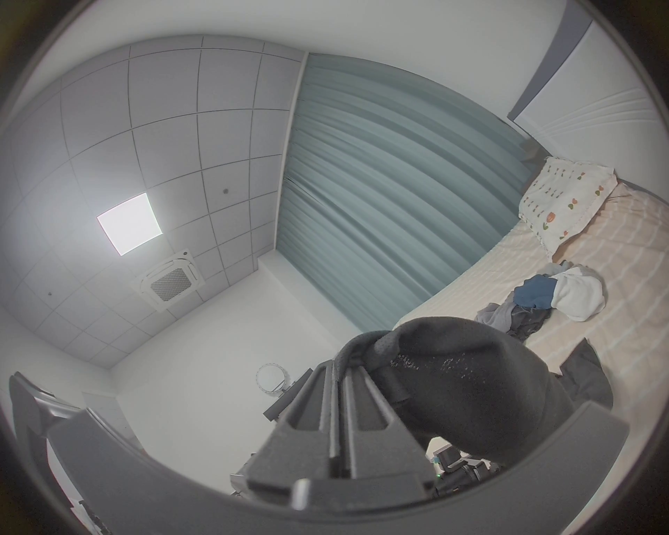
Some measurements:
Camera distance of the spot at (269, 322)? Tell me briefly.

The estimated depth of the spot at (269, 322) from the camera is 317.7 centimetres.

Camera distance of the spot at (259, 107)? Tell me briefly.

The estimated depth of the spot at (259, 107) from the camera is 147.7 centimetres.

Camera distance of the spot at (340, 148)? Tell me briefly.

The estimated depth of the spot at (340, 148) from the camera is 174.5 centimetres.

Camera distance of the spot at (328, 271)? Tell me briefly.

The estimated depth of the spot at (328, 271) from the camera is 296.0 centimetres.

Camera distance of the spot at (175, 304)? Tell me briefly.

The estimated depth of the spot at (175, 304) from the camera is 238.7 centimetres.

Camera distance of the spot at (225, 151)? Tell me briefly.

The estimated depth of the spot at (225, 151) from the camera is 159.4 centimetres.

